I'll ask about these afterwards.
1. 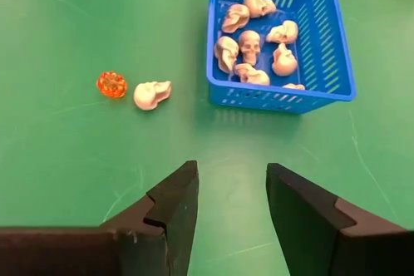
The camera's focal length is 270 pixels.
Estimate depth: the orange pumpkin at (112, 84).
approximately 8.8 inches
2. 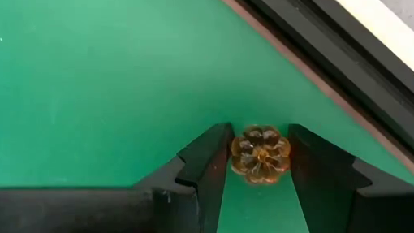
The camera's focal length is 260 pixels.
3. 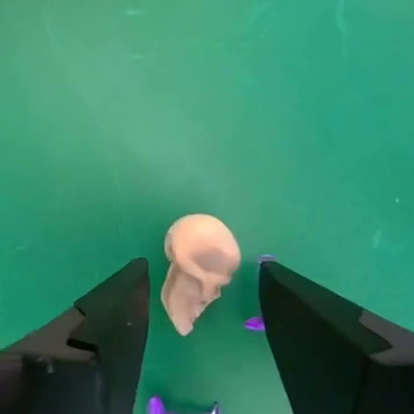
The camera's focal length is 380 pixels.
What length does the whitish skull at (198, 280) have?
approximately 1.2 inches
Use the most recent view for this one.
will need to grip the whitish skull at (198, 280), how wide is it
approximately 0.9 inches
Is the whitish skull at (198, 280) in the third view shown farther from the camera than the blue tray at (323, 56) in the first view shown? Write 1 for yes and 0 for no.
0
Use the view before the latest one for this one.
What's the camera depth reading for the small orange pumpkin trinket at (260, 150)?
approximately 3.9 inches
